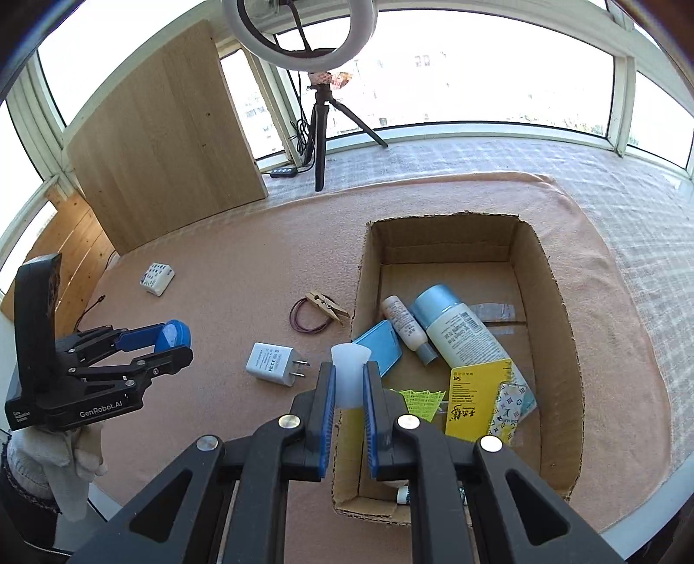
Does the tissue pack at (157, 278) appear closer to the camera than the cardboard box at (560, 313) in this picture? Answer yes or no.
no
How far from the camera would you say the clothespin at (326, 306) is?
28.0 cm or so.
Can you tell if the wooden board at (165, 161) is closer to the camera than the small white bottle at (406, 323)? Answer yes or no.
no
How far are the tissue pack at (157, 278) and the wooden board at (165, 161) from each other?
~26.0 cm
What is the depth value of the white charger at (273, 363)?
Maybe 24.8 cm.
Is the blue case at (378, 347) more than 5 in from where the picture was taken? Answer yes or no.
yes
